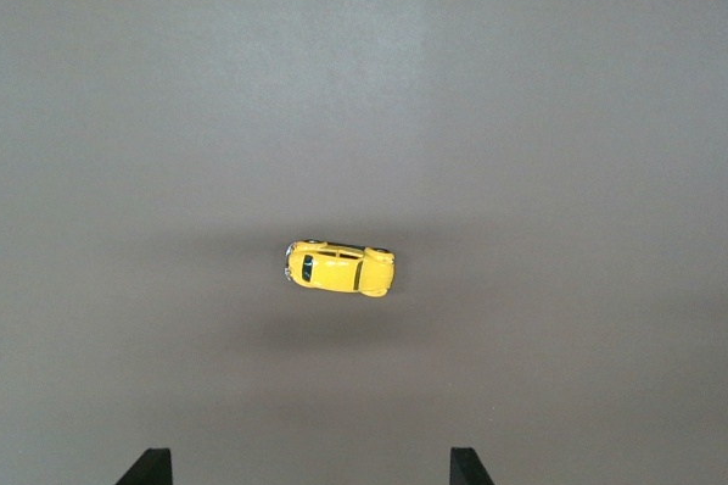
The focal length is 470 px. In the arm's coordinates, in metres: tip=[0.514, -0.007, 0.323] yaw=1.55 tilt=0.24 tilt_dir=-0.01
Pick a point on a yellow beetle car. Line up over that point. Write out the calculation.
Yellow beetle car: pixel (334, 267)
Where the gripper would land: (329, 235)
Error right in the image ~ 0.004 m
Error up in the image ~ -0.024 m
Image right, in the arm's axes = (cos(yaw), sin(yaw)) = (cos(1.55), sin(1.55)) = (0.021, 1.000)
Image up, in the arm's axes = (-sin(yaw), cos(yaw)) = (-1.000, 0.021)
Move = error right * image right + error up * image up = 0.004 * (0.021, 1.000) + (-0.024) * (-1.000, 0.021) = (0.024, 0.003) m
Target = tip + move = (0.514, -0.007) + (0.024, 0.003) = (0.538, -0.004) m
Length of the move = sqrt(0.024**2 + 0.003**2) = 0.024 m
Lined up to begin with (within 0.02 m)? 0.024 >= 0.02, so no
